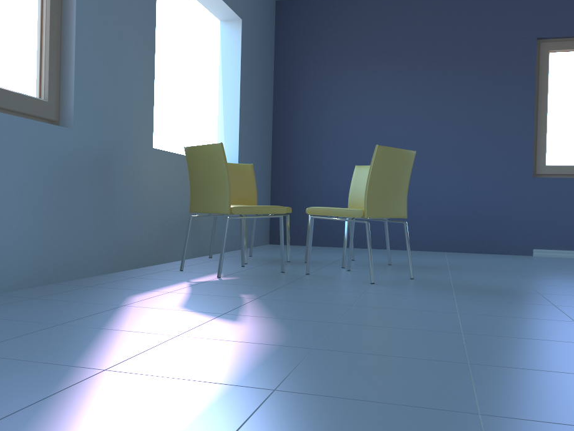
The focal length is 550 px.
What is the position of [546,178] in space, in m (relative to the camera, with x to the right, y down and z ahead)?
(2.34, -0.33, 5.01)

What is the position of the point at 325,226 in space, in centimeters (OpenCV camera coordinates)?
(39, 11, 554)

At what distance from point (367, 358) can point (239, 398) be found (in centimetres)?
42

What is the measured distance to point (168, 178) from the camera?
11.6ft

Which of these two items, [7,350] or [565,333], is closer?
[7,350]

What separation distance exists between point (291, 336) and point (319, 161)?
4.09m

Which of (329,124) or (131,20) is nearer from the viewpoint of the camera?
(131,20)

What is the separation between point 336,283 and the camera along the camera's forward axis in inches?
109

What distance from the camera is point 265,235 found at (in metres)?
5.56

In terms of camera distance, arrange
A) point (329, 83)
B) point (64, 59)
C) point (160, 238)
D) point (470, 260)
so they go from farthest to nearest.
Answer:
point (329, 83), point (470, 260), point (160, 238), point (64, 59)

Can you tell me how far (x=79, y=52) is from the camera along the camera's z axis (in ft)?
8.60

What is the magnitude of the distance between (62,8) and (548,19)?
425cm

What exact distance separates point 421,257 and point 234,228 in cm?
157

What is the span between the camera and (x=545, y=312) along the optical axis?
210 centimetres

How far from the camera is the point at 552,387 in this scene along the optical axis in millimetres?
1178

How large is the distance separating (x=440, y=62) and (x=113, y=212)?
3609 mm

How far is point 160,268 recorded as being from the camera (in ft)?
10.5

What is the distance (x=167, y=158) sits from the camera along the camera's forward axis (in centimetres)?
351

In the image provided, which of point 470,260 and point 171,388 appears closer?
point 171,388

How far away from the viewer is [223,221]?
4459 millimetres

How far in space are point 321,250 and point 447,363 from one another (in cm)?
373

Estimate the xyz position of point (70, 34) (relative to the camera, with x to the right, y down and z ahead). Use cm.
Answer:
(-102, -85, 259)

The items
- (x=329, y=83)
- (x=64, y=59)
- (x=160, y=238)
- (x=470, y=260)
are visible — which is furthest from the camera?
(x=329, y=83)
